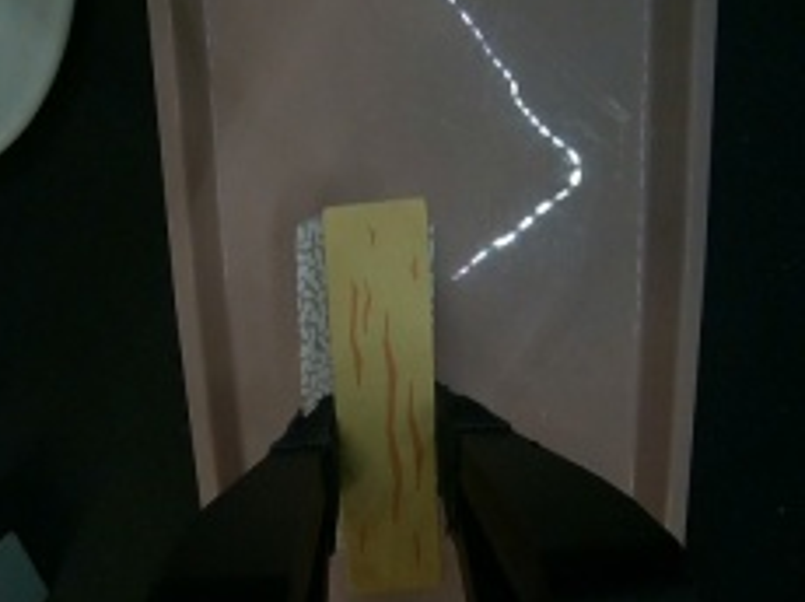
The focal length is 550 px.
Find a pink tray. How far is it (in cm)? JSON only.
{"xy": [575, 439], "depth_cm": 18.9}
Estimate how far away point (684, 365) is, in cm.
17.5
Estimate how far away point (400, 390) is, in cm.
12.8
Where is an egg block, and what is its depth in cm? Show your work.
Pixel: (383, 383)
Endpoints: (337, 400), (431, 395)
Apparent span = sqrt((431 - 337)**2 + (400 - 395)**2) = 94 px
True span ~ 2.2 cm
Distance = focal length * true span / apparent span = 550 * 2.2 / 94 = 12.9 cm
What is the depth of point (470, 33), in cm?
17.2
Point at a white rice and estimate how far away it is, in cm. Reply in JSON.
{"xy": [316, 306], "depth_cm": 16.2}
